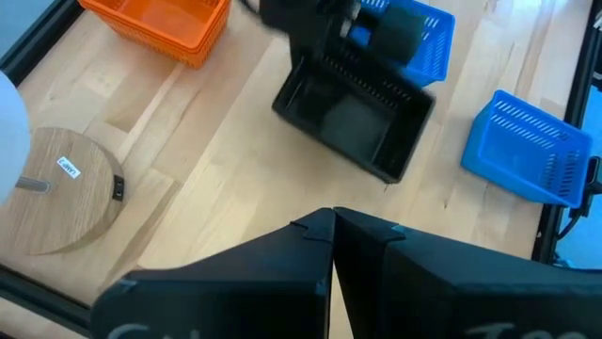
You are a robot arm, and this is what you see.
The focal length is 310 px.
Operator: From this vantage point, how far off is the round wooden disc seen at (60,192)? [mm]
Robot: 324 mm
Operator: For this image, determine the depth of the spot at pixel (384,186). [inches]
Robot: 17.0 in
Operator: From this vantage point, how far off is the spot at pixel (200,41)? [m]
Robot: 0.358 m
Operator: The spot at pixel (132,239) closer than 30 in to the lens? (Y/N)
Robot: Y
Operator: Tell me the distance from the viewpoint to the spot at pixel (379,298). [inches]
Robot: 2.3 in
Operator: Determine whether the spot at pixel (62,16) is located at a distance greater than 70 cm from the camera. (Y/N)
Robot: N
